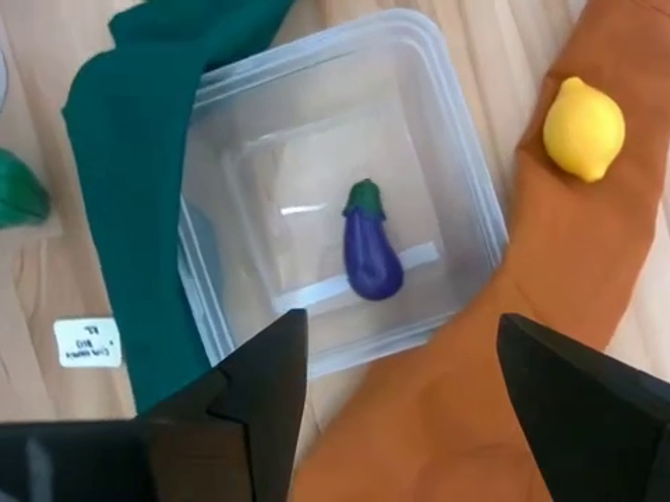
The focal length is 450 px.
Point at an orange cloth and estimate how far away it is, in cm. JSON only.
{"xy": [423, 444], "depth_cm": 27.4}
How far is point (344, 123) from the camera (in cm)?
30.0
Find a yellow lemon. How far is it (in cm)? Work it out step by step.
Pixel: (585, 117)
Edges: (561, 166), (605, 93)
Span in pixels = √((605 - 561)² + (166 - 93)²) = 85 px
Physical span ≈ 4.7 cm
Depth = focal length × physical span / span in pixels = 450 × 4.7 / 85 = 24.9 cm
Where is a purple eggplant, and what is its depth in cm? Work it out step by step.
Pixel: (374, 269)
Edges: (350, 191), (382, 299)
Span in pixels = √((382 - 350)² + (299 - 191)²) = 113 px
Physical span ≈ 7.1 cm
Depth = focal length × physical span / span in pixels = 450 × 7.1 / 113 = 28.3 cm
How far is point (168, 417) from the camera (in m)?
0.057
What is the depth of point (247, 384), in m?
0.068
